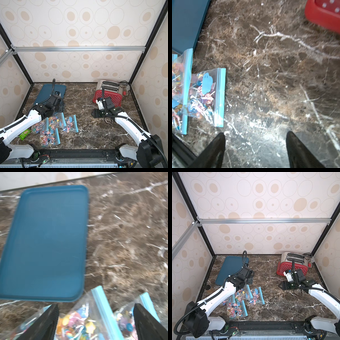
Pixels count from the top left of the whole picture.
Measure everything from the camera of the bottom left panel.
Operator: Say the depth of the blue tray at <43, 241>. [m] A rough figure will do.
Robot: 0.31 meters
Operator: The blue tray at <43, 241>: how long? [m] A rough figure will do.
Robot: 0.39 meters
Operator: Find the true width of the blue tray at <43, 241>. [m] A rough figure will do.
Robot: 0.27 meters
